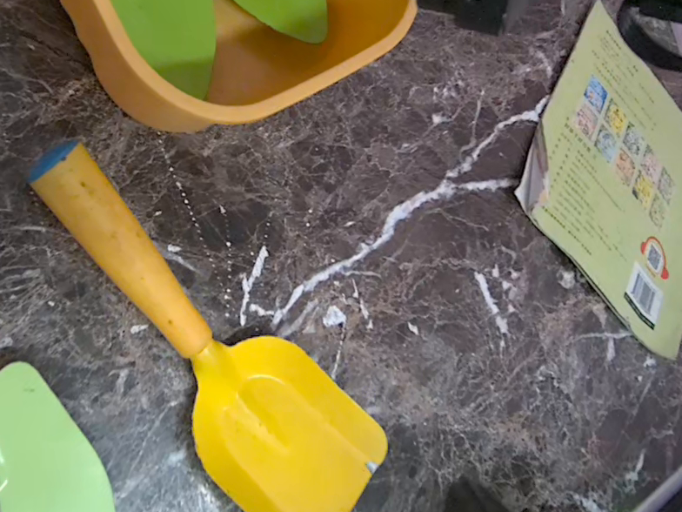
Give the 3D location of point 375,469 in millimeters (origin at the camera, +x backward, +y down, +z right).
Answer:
(-298, 92, 12)

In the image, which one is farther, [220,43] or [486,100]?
[486,100]

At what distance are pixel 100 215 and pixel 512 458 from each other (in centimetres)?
28.1

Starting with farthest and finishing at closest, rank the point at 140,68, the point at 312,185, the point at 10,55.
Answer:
the point at 312,185, the point at 10,55, the point at 140,68

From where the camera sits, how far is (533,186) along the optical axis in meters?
0.41

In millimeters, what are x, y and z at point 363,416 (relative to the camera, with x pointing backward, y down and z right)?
(-298, 70, 7)

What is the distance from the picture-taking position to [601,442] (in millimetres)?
433

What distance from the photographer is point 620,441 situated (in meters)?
0.45

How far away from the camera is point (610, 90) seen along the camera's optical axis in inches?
18.68

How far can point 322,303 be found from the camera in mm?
315

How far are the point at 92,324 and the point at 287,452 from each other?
103 mm

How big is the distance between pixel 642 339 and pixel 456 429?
0.587 ft

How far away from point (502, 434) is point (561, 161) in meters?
0.17

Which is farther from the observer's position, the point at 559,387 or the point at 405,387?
the point at 559,387

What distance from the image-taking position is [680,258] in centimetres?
50.2

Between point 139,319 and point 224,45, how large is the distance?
0.434ft

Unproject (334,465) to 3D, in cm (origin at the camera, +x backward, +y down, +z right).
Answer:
(-28.5, 8.8, -0.6)

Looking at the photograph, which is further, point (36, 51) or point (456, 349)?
point (456, 349)

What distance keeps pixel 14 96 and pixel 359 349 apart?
0.686ft

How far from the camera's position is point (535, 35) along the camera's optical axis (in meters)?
0.44

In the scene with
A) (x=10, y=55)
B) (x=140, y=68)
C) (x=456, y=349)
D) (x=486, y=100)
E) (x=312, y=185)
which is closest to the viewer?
(x=140, y=68)

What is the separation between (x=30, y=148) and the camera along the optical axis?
22.9 centimetres

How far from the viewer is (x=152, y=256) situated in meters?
0.24
